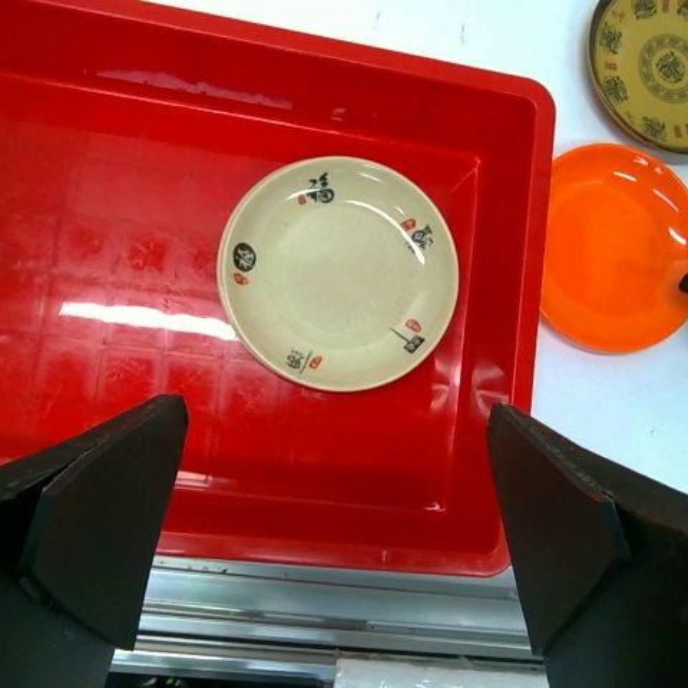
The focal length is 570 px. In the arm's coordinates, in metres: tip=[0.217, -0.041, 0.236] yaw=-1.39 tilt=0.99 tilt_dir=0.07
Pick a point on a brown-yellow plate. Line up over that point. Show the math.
Brown-yellow plate: at (678, 65)
Where the gripper would land: (292, 408)
Gap right in the image ≈ 0.289 m
Gap up in the image ≈ 0.264 m
Image right, in the arm's axes = (cos(yaw), sin(yaw)) = (cos(-1.39), sin(-1.39)) = (0.180, -0.984)
Image up, in the arm's axes = (-sin(yaw), cos(yaw)) = (0.984, 0.180)
Move = gap right × image right + gap up × image up = 0.289 × (0.180, -0.984) + 0.264 × (0.984, 0.180) = (0.312, -0.237) m
Target = tip + move = (0.217, -0.041) + (0.312, -0.237) = (0.529, -0.278) m
Length of the move = √(0.312² + (-0.237)²) = 0.392 m
Lined up to begin with (within 0.02 m)? 0.392 ≥ 0.02, so no
